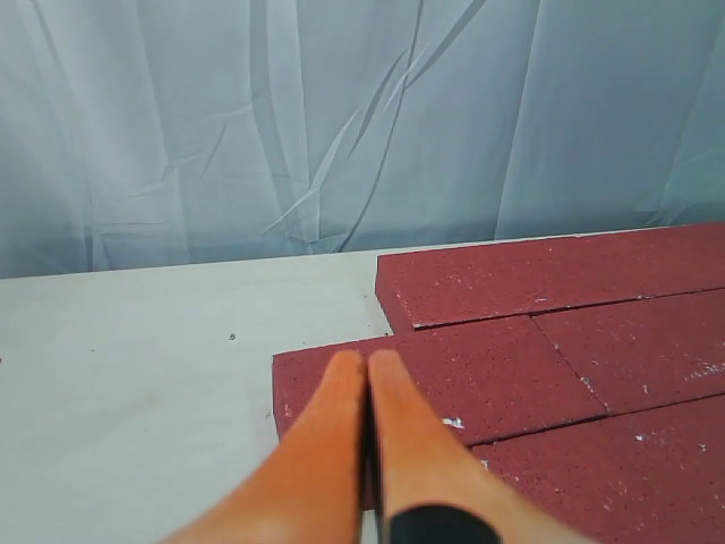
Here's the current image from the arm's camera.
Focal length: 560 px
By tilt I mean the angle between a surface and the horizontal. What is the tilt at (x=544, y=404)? around 1 deg
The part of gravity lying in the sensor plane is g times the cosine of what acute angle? around 34 deg
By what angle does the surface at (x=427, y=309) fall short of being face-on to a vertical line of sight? around 2 deg
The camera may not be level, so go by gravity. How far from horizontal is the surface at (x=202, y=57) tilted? around 89 deg
